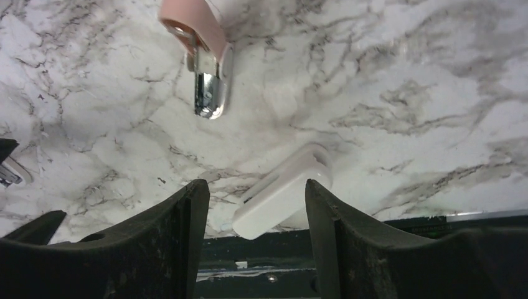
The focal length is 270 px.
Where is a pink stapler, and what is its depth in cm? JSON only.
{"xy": [187, 18], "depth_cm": 12.7}
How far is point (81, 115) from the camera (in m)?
0.259
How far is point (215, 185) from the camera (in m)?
0.276
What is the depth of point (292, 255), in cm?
30.9
